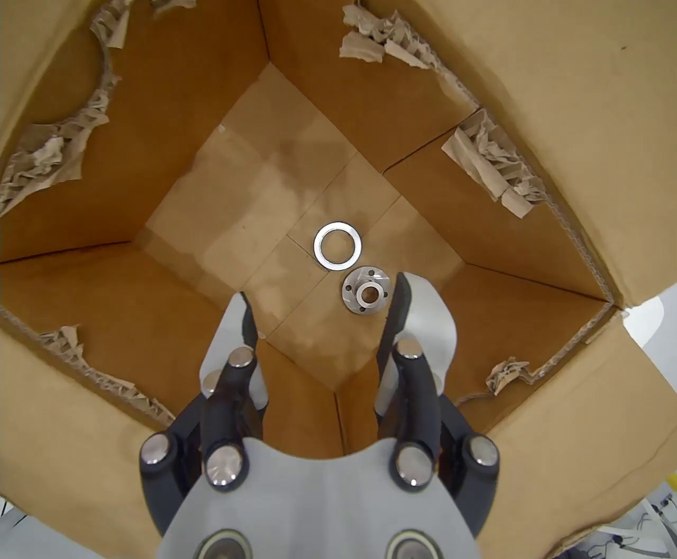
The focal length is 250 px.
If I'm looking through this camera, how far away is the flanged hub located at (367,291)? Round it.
roughly 0.28 m
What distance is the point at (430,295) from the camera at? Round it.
roughly 0.10 m
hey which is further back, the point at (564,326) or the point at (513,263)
the point at (513,263)
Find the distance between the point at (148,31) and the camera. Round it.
roughly 0.11 m
